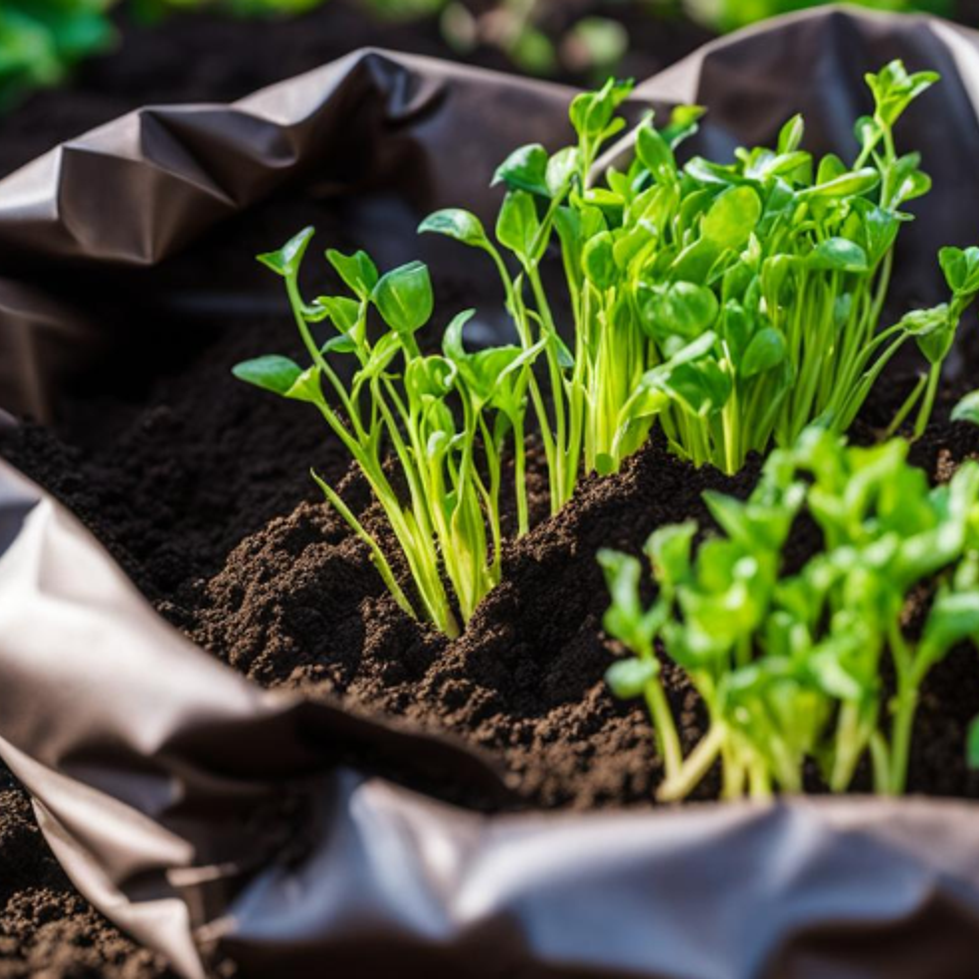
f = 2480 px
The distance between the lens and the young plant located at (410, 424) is 22 inches.
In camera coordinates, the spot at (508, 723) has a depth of 21 inches.
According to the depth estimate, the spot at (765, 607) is 19 inches from the camera.
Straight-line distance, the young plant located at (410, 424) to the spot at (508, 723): 3 inches.
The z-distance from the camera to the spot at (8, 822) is 22 inches.
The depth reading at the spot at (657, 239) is 21 inches.
